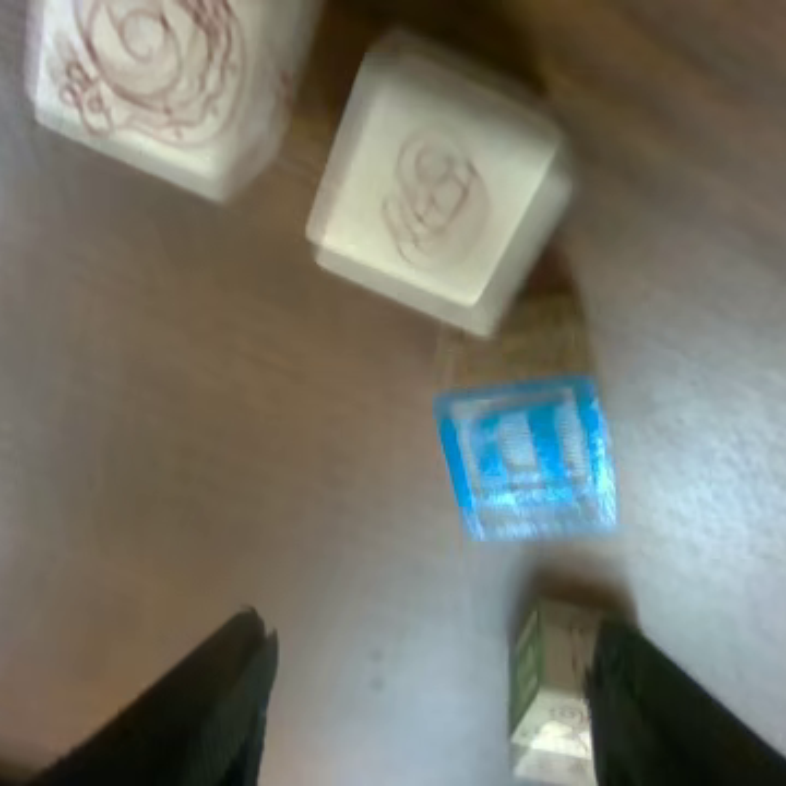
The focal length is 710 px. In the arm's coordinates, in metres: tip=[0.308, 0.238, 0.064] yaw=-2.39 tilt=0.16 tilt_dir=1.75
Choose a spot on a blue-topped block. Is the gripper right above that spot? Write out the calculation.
Blue-topped block: pixel (527, 446)
Where the gripper would land: (446, 461)
Gap right in the image ≈ 0.015 m
Gap up in the image ≈ 0.005 m
Image right, in the arm's axes = (cos(yaw), sin(yaw)) = (cos(-2.39), sin(-2.39)) = (-0.731, -0.683)
Image up, in the arm's axes = (-sin(yaw), cos(yaw)) = (0.683, -0.731)
Move = gap right · image right + gap up · image up = 0.015 · (-0.731, -0.683) + 0.005 · (0.683, -0.731) = (-0.008, -0.014) m
Target = tip + move = (0.308, 0.238) + (-0.008, -0.014) = (0.300, 0.224) m
Distance to move = √((-0.008)² + (-0.014)²) = 0.016 m
Lined up (within 0.02 m)? 0.016 < 0.02, so yes
